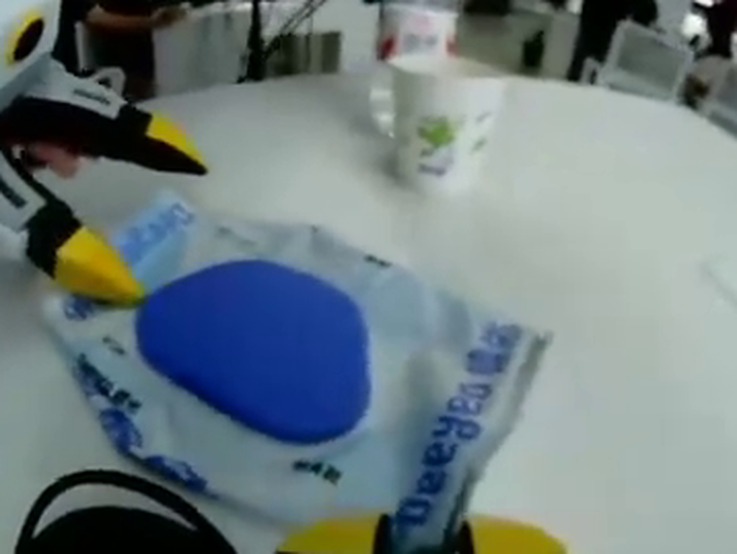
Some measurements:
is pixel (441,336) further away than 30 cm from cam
No.
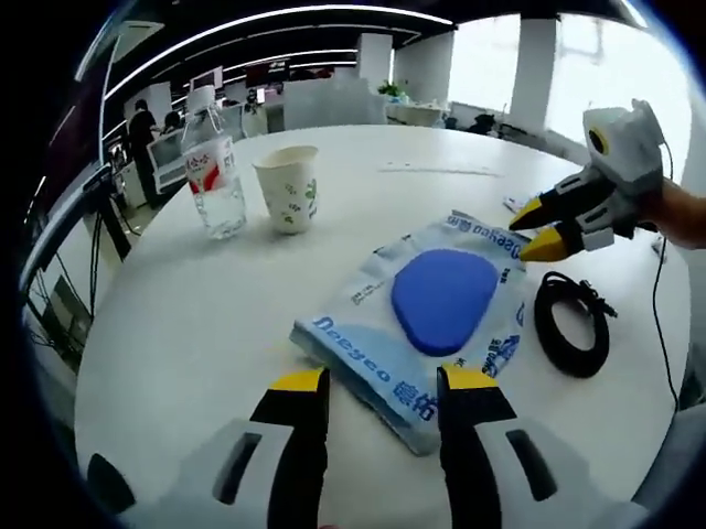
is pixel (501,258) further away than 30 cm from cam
No.
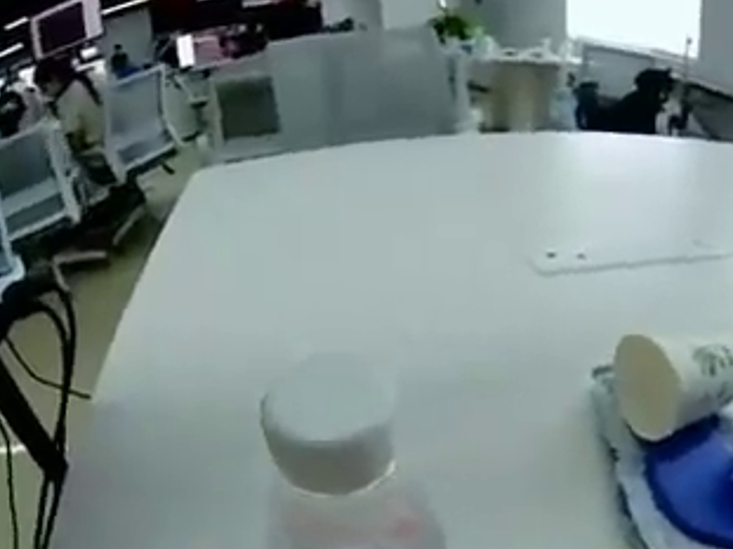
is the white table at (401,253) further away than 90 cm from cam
No.
